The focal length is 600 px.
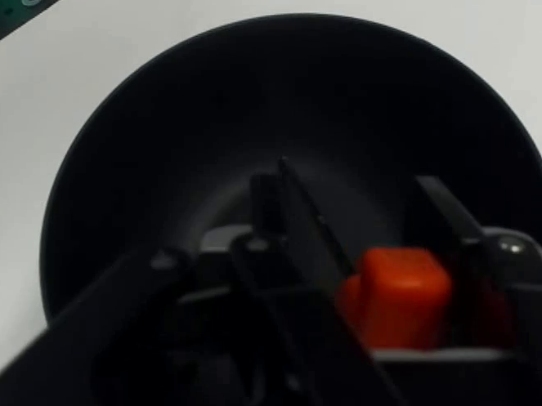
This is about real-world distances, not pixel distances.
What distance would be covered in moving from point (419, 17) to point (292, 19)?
110 mm

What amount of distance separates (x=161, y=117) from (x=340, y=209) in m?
0.095

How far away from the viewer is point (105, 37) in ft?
1.258

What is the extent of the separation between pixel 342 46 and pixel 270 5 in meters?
0.120

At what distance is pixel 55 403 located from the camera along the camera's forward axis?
79 mm

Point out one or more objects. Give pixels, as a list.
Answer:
- handle (405,296)

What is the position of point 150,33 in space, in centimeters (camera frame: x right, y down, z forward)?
(-7.7, -10.8, 37.8)

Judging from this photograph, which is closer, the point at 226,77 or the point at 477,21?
the point at 226,77

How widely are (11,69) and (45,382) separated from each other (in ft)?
1.151

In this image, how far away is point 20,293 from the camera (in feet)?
0.975

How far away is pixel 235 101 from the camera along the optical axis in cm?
28.9

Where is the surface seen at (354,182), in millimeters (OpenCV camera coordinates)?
(40, -10, 289)

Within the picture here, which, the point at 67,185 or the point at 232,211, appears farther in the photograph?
the point at 232,211

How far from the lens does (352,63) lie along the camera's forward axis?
0.891 ft

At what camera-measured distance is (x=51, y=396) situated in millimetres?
80

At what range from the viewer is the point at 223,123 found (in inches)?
11.52

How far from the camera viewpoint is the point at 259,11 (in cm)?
37.0
